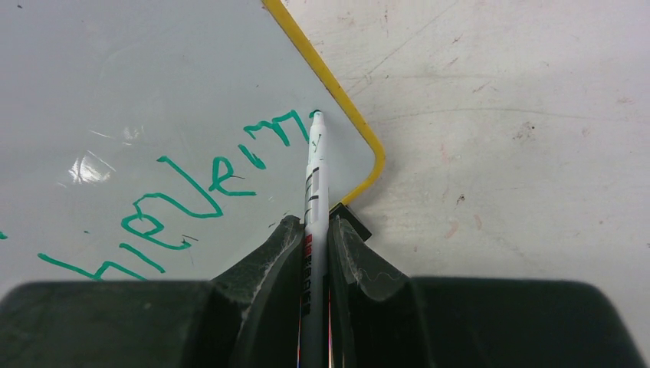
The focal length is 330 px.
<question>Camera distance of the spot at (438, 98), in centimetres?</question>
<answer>approx. 22.0 centimetres</answer>
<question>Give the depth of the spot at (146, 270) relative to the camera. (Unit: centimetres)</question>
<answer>approx. 18.0 centimetres</answer>
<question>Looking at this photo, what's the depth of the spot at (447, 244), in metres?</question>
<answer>approx. 0.201 metres</answer>
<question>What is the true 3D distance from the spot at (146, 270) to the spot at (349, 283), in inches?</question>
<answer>approx. 5.9 inches</answer>
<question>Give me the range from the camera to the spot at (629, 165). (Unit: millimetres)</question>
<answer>approx. 180 millimetres</answer>
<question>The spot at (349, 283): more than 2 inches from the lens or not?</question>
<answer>yes</answer>
